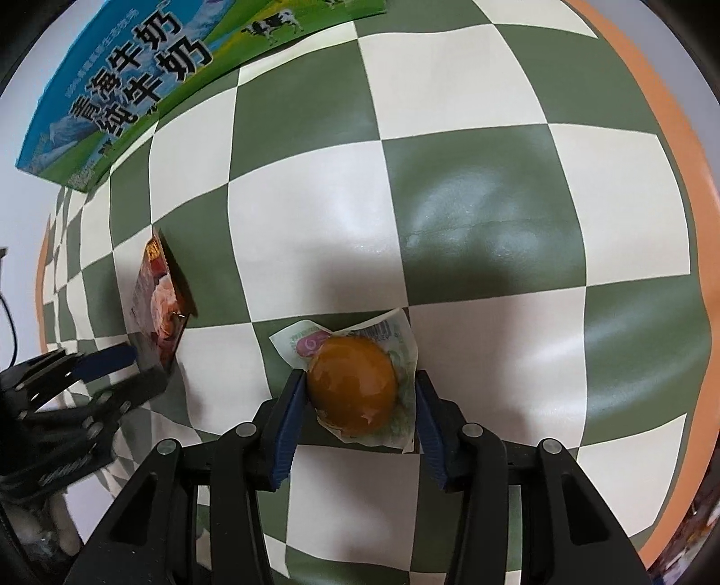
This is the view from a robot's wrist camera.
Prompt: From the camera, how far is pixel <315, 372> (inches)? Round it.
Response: approx. 4 inches

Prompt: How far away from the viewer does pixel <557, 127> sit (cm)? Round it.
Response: approx. 8 centimetres

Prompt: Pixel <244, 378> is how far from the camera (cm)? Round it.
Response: approx. 13 centimetres

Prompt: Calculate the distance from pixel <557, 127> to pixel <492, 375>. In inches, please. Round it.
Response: approx. 4 inches

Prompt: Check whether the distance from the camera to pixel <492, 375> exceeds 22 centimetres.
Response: no

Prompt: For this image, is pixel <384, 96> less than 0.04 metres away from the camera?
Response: no

